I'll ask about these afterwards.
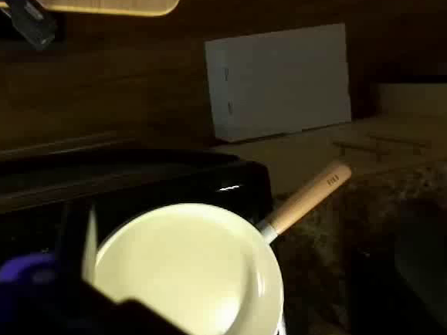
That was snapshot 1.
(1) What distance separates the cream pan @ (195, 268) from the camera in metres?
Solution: 0.82 metres
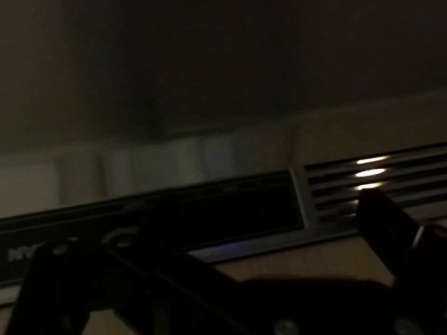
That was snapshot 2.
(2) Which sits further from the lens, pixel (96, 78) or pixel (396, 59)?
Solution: pixel (396, 59)
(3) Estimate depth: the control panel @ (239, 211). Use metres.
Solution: 0.17 metres
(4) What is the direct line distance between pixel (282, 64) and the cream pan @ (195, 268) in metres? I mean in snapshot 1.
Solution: 1.12 metres
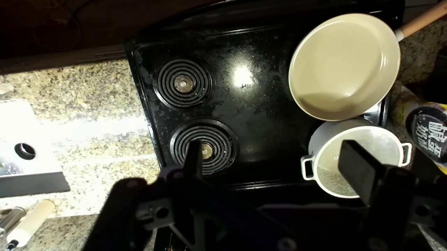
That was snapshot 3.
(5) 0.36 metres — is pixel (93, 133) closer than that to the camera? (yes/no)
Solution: no
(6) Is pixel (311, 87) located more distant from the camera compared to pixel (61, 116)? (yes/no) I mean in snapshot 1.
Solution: yes
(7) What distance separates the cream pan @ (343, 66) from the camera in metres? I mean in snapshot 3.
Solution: 0.73 metres
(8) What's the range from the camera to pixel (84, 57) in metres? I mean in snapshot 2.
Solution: 0.13 metres
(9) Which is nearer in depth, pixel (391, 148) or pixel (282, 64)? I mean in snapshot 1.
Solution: pixel (391, 148)
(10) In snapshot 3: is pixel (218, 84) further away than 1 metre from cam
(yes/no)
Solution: no
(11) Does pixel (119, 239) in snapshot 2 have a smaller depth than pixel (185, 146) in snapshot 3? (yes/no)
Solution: yes
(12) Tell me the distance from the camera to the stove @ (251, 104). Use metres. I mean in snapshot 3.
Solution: 0.78 metres
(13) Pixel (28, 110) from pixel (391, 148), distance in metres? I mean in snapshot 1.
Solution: 0.97 metres
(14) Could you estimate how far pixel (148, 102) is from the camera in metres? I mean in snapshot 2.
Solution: 0.15 metres
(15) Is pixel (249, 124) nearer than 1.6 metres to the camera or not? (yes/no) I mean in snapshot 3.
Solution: yes
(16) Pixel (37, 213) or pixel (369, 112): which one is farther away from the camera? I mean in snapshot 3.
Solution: pixel (37, 213)
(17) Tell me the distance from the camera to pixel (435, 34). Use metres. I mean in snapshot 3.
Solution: 0.76 metres
